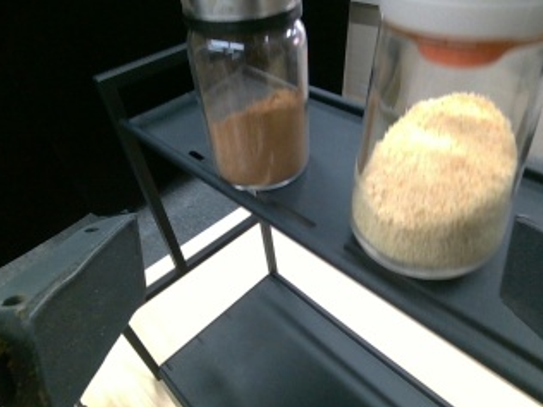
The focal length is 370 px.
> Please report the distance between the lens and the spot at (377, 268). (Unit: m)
Roughly 0.155 meters from the viewpoint.
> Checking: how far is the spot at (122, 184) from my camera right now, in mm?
1444 millimeters.
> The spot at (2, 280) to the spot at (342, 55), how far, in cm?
Straight line: 156.3 centimeters.
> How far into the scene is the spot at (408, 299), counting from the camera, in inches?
About 5.6 inches from the camera.
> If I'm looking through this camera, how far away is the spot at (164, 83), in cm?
The spot at (164, 83) sits about 140.5 centimeters away.
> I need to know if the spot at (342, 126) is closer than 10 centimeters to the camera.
no
